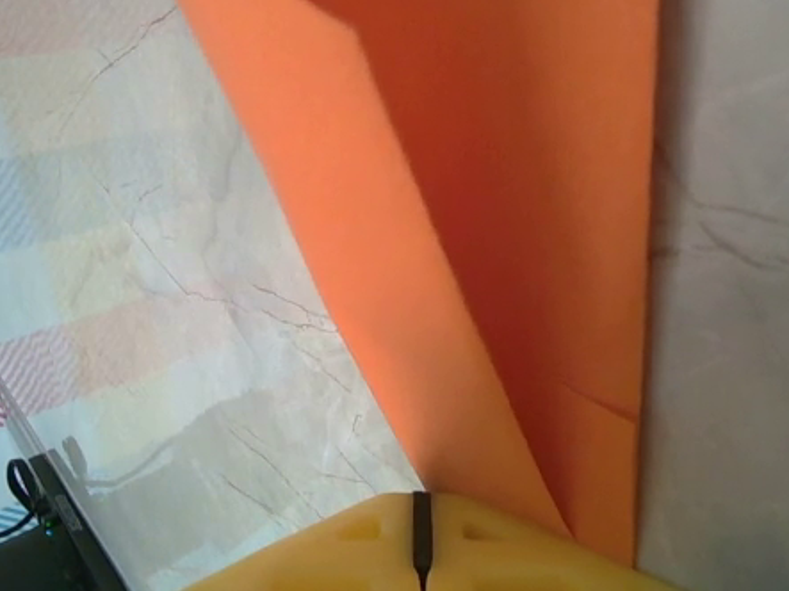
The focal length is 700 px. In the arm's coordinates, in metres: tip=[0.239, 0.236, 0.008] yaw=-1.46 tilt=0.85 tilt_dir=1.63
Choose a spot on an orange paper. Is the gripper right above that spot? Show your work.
Orange paper: pixel (421, 16)
Where the gripper would land: (448, 519)
Gap right in the picture ≈ -0.002 m
Gap up in the picture ≈ 0.064 m
Picture right, in the arm's axes = (cos(yaw), sin(yaw)) = (cos(-1.46), sin(-1.46)) = (0.111, -0.994)
Picture up, in the arm's axes = (-sin(yaw), cos(yaw)) = (0.994, 0.111)
Move = gap right × picture right + gap up × picture up = -0.002 × (0.111, -0.994) + 0.064 × (0.994, 0.111) = (0.063, 0.009) m
Target = tip + move = (0.239, 0.236) + (0.063, 0.009) = (0.302, 0.245) m
Length of the move = √(0.063² + 0.009²) = 0.064 m
Lined up (within 0.02 m)? 0.064 ≥ 0.02, so no
